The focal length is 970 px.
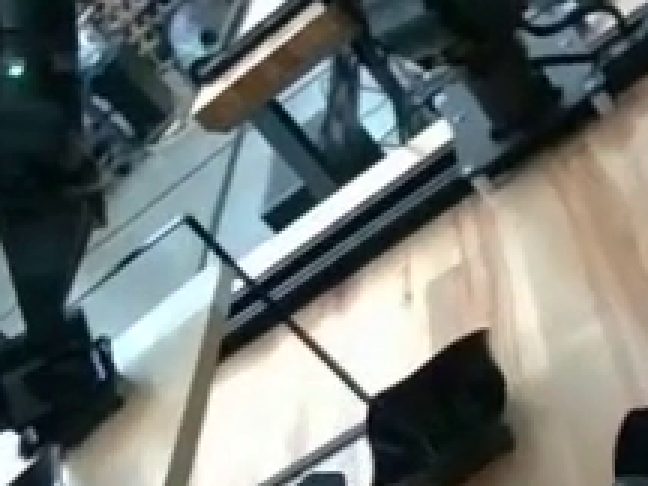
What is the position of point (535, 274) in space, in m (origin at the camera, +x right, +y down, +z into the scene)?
(0.142, 0.022, 0.641)

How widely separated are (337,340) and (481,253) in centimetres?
13.6

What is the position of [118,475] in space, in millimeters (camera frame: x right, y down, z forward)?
(-98, 112, 467)

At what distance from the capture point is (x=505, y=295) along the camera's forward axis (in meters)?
0.65

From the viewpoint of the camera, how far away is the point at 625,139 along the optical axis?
70.2cm

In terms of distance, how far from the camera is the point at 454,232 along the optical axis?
77.2 cm

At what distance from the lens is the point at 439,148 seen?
874 millimetres

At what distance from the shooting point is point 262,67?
68.24 inches

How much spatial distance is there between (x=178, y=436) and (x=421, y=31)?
1.221 ft

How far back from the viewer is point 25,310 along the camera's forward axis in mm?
521

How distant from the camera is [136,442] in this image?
1.579 ft

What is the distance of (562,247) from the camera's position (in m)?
0.65

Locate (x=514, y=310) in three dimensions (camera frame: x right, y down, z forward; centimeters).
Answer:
(12.5, 4.5, 62.6)

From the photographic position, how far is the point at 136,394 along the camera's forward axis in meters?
0.53
